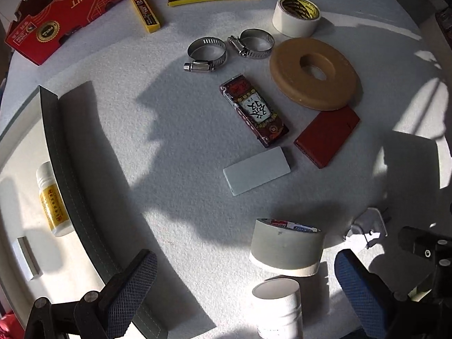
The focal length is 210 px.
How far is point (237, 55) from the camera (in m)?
0.181
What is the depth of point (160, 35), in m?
0.165
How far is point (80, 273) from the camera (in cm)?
15.0
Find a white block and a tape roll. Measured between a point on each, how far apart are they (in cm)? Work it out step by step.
White block: pixel (267, 166), depth ≈ 17.7 cm
Tape roll: pixel (301, 12), depth ≈ 17.2 cm
Gap in the image plane ≈ 18.8 cm
Depth gap = 17.7 - 17.2 = 0.5 cm
Total distance = sqrt(gap in the image plane^2 + depth gap^2) = sqrt(18.8^2 + 0.5^2) = 18.8 cm
